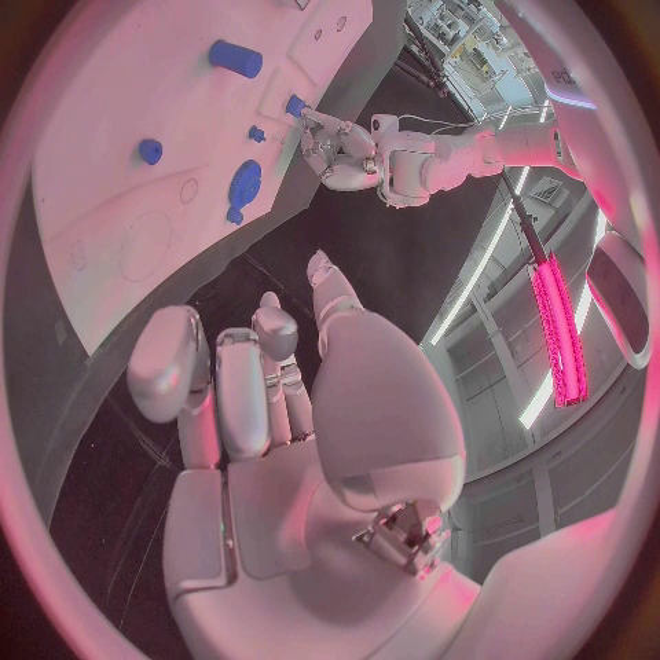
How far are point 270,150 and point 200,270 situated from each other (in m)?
0.189

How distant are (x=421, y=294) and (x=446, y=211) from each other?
1.631 feet

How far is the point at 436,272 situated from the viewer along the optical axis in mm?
1104

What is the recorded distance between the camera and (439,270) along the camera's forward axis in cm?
109.9

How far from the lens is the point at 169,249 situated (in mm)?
155

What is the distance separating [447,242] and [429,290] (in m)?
0.302

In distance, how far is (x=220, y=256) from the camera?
0.297m

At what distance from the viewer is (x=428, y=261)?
1.078 metres

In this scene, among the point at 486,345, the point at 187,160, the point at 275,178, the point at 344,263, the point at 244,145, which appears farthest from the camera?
the point at 486,345

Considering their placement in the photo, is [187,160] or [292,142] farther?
[292,142]

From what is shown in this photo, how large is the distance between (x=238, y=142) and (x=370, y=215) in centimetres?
94.9

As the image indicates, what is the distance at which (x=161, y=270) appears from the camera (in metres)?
0.157

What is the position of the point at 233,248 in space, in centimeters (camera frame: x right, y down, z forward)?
(-17.9, -13.1, 32.8)

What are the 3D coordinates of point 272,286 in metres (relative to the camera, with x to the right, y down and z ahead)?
(-0.242, -0.168, 0.860)

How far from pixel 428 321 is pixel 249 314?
45.88 inches

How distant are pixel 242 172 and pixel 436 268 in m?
1.266

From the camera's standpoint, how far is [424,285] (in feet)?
3.693

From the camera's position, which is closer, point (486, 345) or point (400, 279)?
point (400, 279)

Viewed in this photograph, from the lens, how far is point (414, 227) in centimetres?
100.1

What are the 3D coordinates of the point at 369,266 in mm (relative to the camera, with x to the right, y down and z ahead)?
(273, -307, 1059)

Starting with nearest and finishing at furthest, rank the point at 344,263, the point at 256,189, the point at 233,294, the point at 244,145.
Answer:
the point at 244,145 < the point at 256,189 < the point at 233,294 < the point at 344,263

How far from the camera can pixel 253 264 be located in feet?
2.688

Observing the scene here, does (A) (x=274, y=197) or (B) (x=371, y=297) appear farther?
(B) (x=371, y=297)
